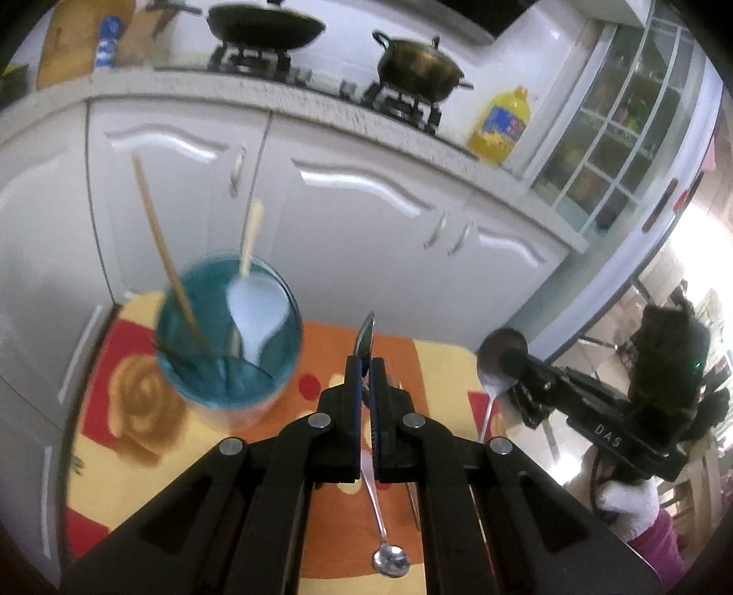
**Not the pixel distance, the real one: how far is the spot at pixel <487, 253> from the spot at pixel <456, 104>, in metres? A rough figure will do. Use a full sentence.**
A string stretched from the spot at pixel <487, 253> to the spot at pixel <456, 104> would measure 0.65 m.

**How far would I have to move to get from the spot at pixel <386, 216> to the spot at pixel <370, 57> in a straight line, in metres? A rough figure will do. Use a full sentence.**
From the spot at pixel <386, 216> to the spot at pixel <370, 57> it is 0.68 m.

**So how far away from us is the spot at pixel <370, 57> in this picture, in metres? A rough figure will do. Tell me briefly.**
The spot at pixel <370, 57> sits 0.72 m from the camera.

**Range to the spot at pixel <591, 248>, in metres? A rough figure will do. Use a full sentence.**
The camera sees the spot at pixel <591, 248> at a depth of 0.67 m.

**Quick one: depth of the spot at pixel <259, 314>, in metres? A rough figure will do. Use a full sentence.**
The distance from the camera to the spot at pixel <259, 314> is 0.24 m.

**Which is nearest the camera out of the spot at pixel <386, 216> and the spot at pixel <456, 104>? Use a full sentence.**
Of the spot at pixel <386, 216> and the spot at pixel <456, 104>, the lower depth value goes to the spot at pixel <386, 216>.

